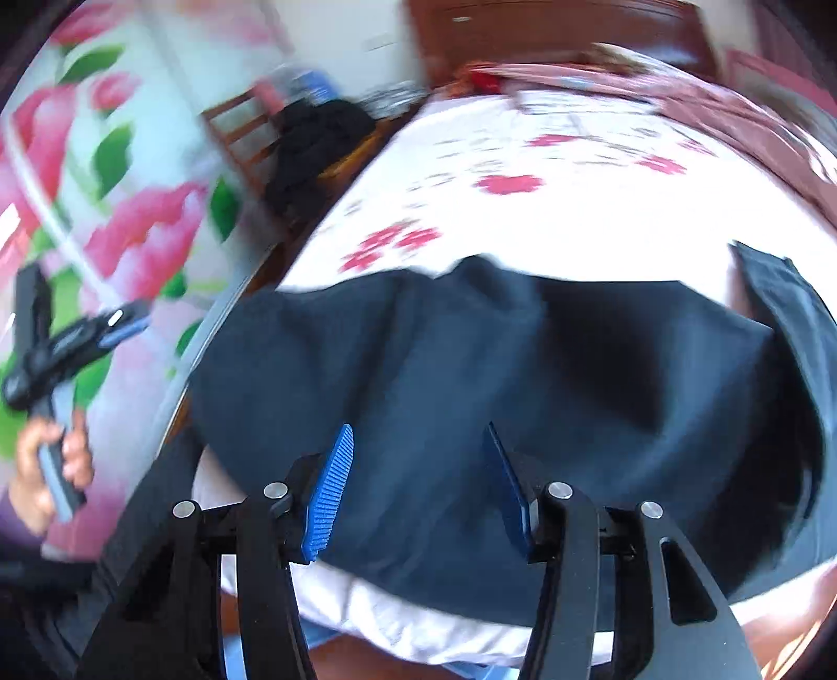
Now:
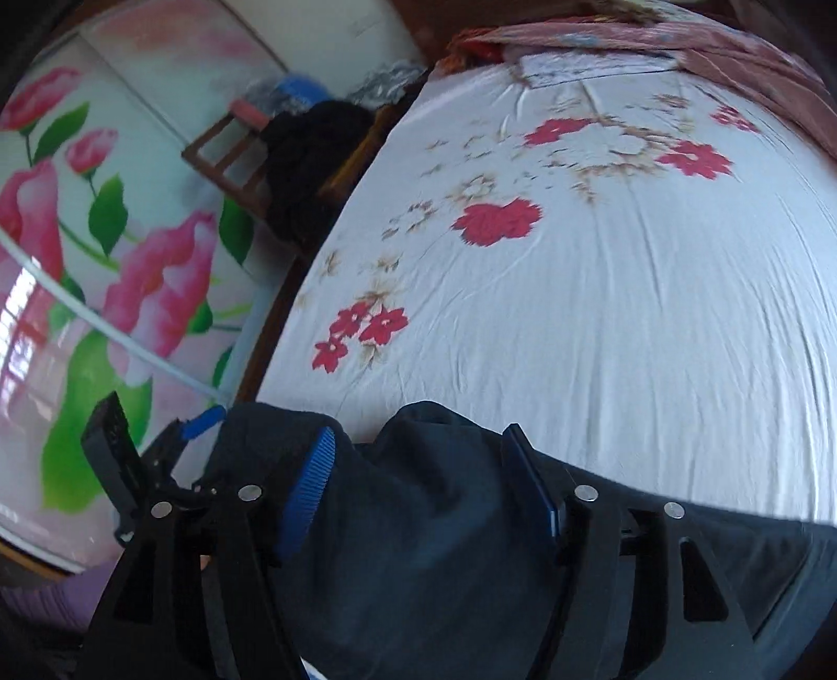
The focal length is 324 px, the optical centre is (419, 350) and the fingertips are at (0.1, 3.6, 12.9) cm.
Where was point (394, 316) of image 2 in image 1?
[425, 233]
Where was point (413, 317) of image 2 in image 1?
[444, 232]
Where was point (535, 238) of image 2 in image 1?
[543, 195]
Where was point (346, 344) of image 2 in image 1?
[379, 252]
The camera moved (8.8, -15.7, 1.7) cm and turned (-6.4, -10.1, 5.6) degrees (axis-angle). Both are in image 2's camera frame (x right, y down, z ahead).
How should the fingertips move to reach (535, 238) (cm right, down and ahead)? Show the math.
Match in image 1: (543, 195)
Lens distortion: too large to triangulate
Depth ≈ 30.6 cm
Right of the camera ≈ 12.0 cm
Down from the camera ≈ -11.6 cm
From the fingertips = (right, down, depth) - fingertips = (12.0, -11.6, 30.6) - (0.1, 3.6, 12.9) = (11.9, -15.2, 17.7) cm
Is that point where the fingertips would close? no
